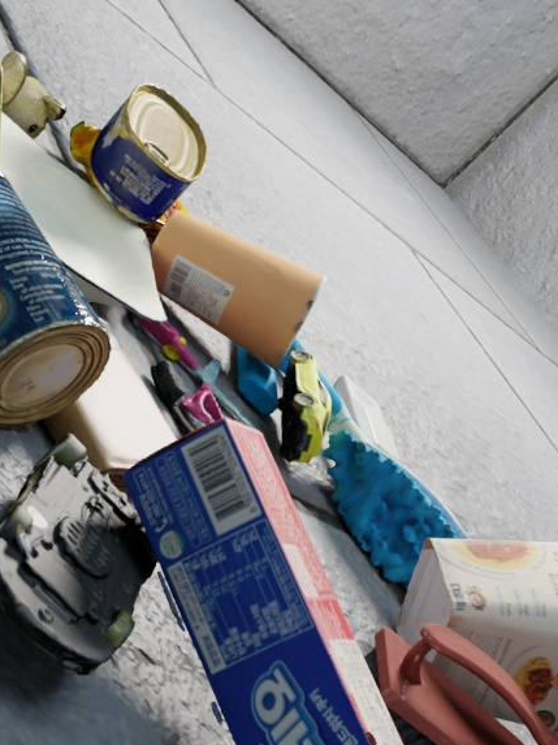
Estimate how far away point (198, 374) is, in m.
0.806
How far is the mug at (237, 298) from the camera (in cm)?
87.8
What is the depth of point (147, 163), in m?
0.864
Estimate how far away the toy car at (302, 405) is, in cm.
85.8
